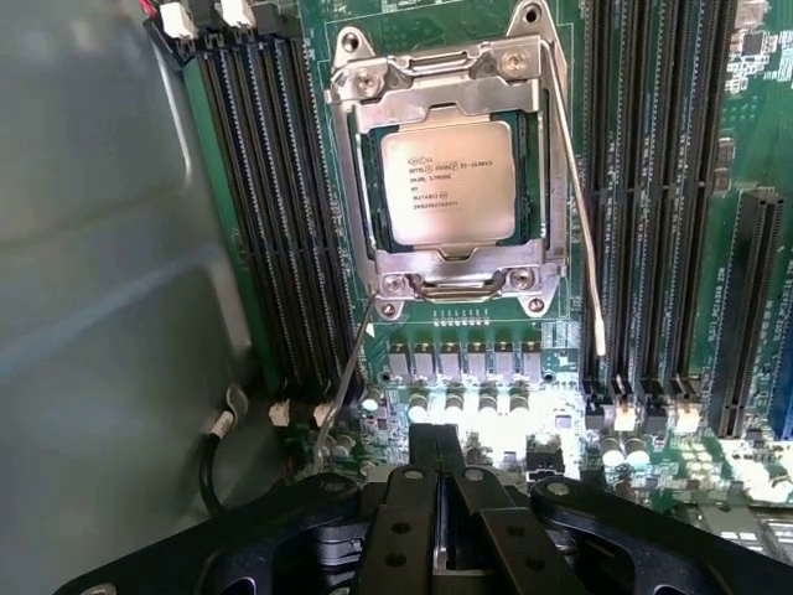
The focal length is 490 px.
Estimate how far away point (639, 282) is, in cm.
16.8
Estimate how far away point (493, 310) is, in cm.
18.6
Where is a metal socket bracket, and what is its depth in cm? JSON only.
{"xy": [497, 74], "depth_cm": 14.7}
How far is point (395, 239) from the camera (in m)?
0.175
